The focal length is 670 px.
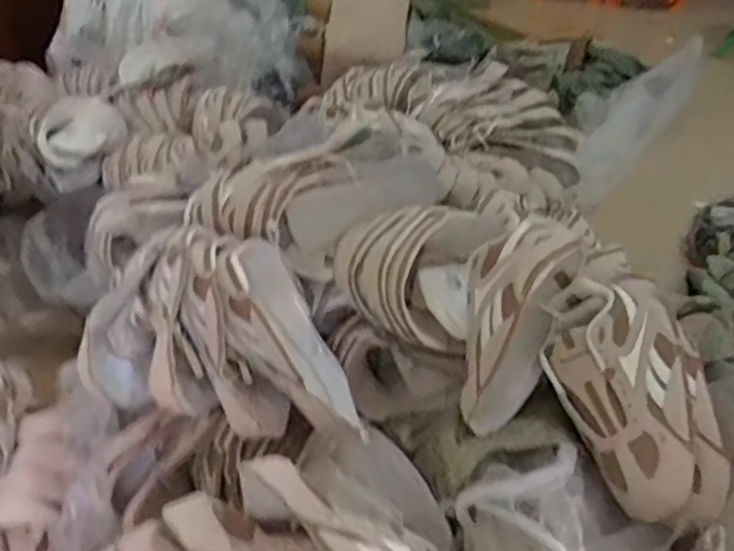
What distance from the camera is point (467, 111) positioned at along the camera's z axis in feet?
3.883

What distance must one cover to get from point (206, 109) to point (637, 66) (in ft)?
4.217

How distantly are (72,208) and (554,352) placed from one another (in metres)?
0.911

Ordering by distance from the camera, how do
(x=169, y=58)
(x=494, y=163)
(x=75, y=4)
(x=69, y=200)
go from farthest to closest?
(x=75, y=4), (x=169, y=58), (x=69, y=200), (x=494, y=163)

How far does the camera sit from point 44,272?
3.843 ft

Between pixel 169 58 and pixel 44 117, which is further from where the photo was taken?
pixel 169 58

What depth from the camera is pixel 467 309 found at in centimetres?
78.8

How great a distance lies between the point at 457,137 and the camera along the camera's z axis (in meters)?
1.213

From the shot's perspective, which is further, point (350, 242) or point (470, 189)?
point (470, 189)

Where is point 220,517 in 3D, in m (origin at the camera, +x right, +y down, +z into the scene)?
(-0.138, 0.230, 0.643)

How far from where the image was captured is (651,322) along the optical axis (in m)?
0.740

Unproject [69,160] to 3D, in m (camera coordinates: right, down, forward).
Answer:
(-0.576, -0.223, 1.333)

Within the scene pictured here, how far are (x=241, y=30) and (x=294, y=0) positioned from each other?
2.735 feet

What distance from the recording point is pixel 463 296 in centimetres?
80.4

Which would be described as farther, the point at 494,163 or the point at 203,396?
the point at 494,163

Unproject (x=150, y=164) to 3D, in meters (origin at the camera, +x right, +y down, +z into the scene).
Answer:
(-0.400, -0.205, 1.261)

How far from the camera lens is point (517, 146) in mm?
1214

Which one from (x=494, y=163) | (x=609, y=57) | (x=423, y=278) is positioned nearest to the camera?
(x=423, y=278)

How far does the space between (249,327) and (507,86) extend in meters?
0.812

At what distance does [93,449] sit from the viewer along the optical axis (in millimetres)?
780

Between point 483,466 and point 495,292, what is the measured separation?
0.634ft

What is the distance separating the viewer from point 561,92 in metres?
1.956

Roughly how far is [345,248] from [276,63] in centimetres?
95.1
